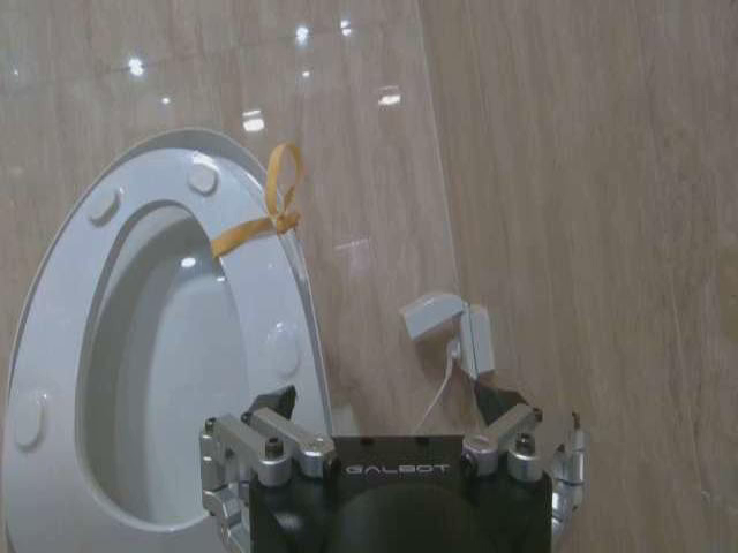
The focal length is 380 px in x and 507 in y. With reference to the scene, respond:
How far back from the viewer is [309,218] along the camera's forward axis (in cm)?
79.6

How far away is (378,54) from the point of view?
2.704 ft

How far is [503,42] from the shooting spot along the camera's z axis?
522 mm

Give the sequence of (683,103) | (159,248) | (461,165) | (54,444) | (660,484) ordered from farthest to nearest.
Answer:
(461,165), (159,248), (54,444), (660,484), (683,103)

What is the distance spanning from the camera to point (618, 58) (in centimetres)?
32.5

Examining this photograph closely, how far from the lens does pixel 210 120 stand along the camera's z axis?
797 millimetres

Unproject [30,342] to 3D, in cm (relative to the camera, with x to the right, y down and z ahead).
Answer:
(-39.8, 5.5, 42.6)

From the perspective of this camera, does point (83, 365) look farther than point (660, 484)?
Yes

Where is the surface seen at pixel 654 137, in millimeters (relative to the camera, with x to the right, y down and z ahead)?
(226, -86, 298)

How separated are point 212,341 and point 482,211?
1.537ft

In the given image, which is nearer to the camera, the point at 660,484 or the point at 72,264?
the point at 660,484

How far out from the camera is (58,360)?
421 millimetres

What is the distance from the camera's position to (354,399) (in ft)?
2.51

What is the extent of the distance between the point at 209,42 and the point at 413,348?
66.3 centimetres

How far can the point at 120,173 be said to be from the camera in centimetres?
49.0

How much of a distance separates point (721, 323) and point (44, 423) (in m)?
0.63

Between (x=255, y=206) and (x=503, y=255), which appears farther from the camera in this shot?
(x=503, y=255)

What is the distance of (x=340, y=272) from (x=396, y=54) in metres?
0.38

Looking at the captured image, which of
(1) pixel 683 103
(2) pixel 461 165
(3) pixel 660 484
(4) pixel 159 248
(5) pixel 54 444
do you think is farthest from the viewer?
(2) pixel 461 165

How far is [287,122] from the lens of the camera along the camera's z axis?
2.649 feet

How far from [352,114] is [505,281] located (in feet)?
1.42

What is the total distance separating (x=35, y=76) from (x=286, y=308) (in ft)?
2.56

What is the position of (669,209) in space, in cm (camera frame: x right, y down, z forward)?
(23.3, -4.2, 29.2)
